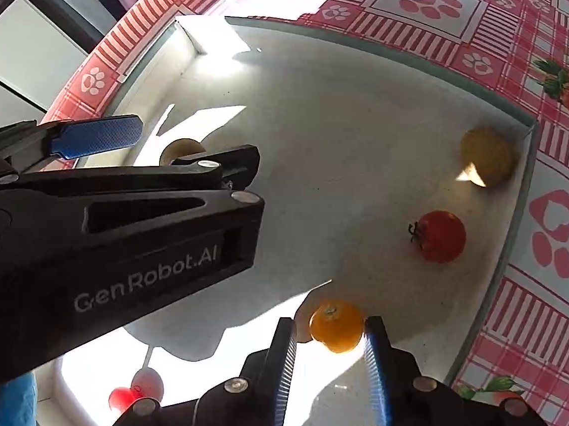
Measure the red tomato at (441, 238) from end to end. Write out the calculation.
True size ≈ 2.2 cm
Opposite edges: (425, 214), (455, 259)
Size in pixels = √((455 - 425)² + (259 - 214)²) = 54 px
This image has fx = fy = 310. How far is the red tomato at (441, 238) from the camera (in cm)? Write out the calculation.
Depth = focal length · true size / size in pixels = 310 · 2.2 / 54 = 12.6 cm
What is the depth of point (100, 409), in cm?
13.8
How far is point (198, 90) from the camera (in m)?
0.160
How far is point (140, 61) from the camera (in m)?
0.131
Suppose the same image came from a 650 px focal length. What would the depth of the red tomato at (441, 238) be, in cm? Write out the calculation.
Depth = focal length · true size / size in pixels = 650 · 2.2 / 54 = 26.5 cm
